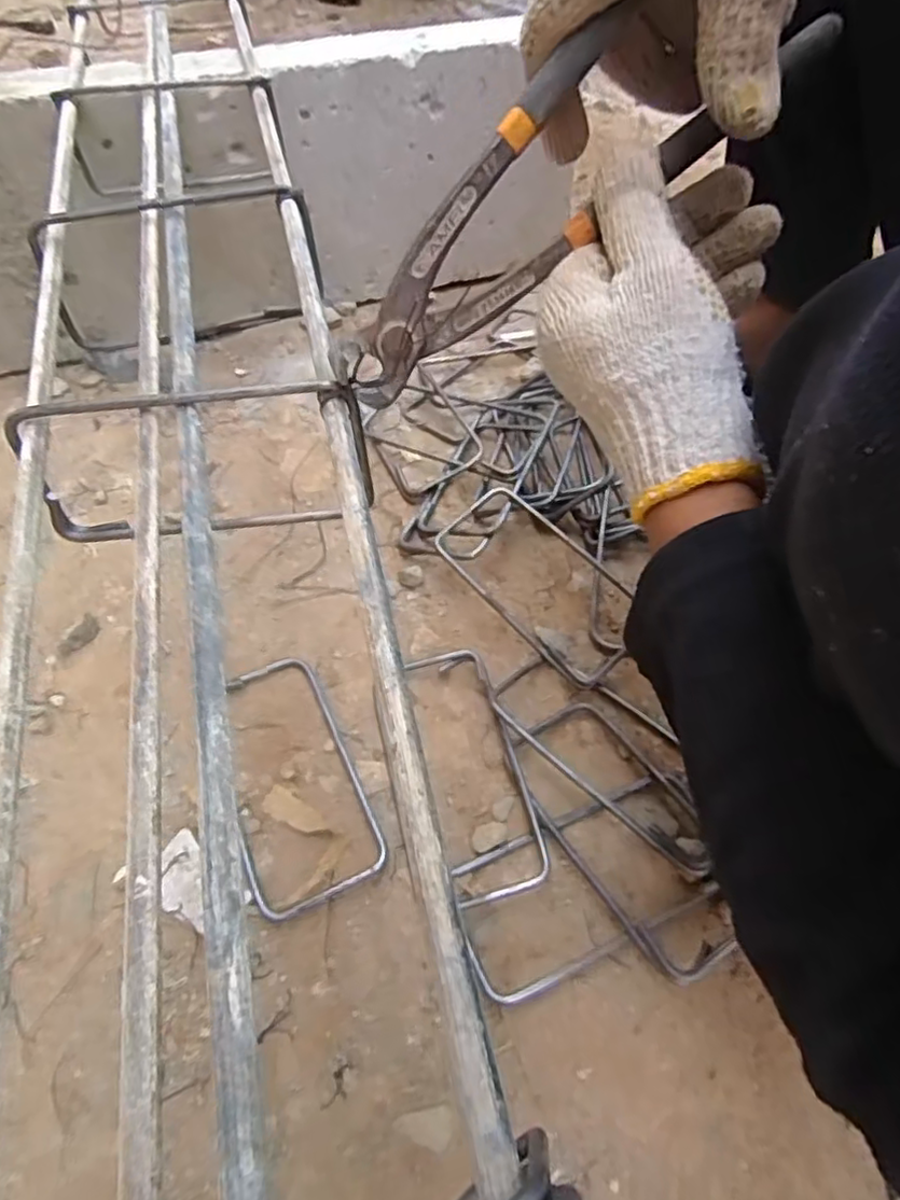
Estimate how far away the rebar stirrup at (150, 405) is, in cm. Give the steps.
Edges: (10, 449), (362, 423)
Real size ≈ 15.6 cm
Size in the image = √((362 - 10)² + (449 - 423)²) = 353 px
Focal length ≈ 680 px
Depth = focal length · real size / size in the image = 680 · 15.6 / 353 = 30.1 cm
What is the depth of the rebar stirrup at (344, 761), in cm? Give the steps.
Edges: (236, 676), (329, 903)
Real size ≈ 13.6 cm
Size in the image = √((329 - 236)² + (903 - 676)²) = 245 px
Depth = focal length · real size / size in the image = 680 · 13.6 / 245 = 37.7 cm
